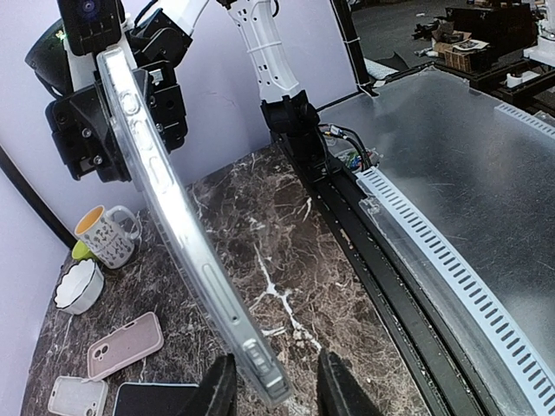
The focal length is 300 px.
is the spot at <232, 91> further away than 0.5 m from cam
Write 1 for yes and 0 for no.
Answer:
1
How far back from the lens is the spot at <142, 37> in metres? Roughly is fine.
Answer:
0.25
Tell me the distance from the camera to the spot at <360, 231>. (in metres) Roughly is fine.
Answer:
0.42
